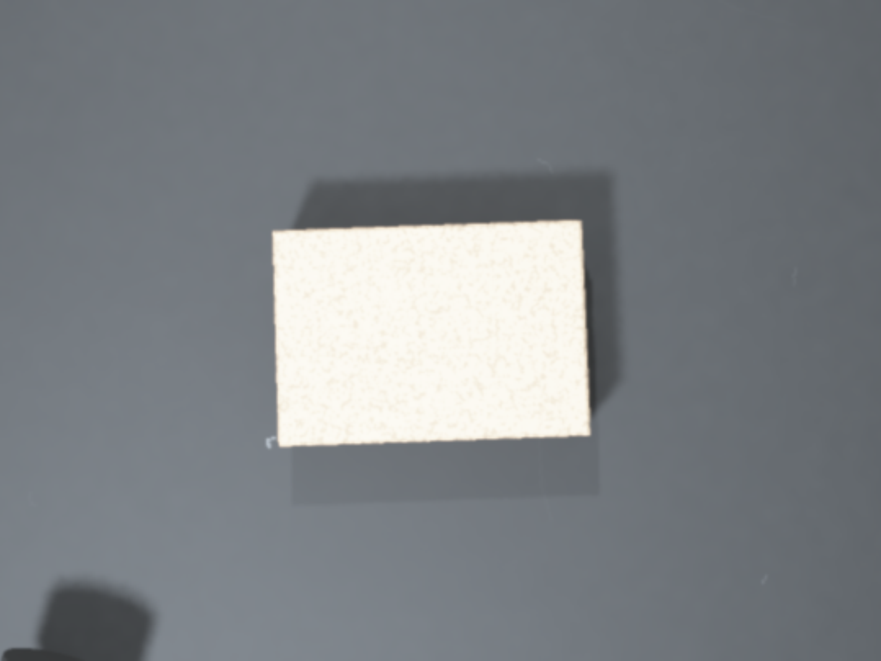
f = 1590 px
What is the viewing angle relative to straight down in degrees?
2

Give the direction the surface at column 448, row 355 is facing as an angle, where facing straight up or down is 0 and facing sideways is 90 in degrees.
0

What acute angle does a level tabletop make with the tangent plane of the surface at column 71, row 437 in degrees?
0

